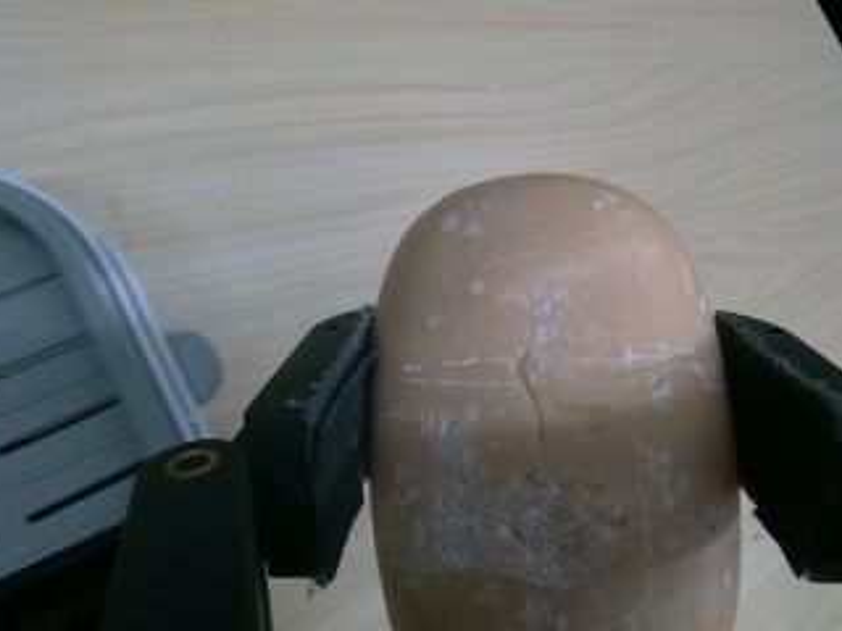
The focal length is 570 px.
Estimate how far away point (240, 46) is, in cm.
22.1
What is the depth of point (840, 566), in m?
0.072
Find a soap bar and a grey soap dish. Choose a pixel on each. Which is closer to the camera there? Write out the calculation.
Soap bar: pixel (553, 479), depth ≈ 7.4 cm
Grey soap dish: pixel (74, 390), depth ≈ 16.0 cm
Comparison: 7.4 < 16.0
Closer to the camera: soap bar
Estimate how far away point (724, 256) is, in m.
0.319
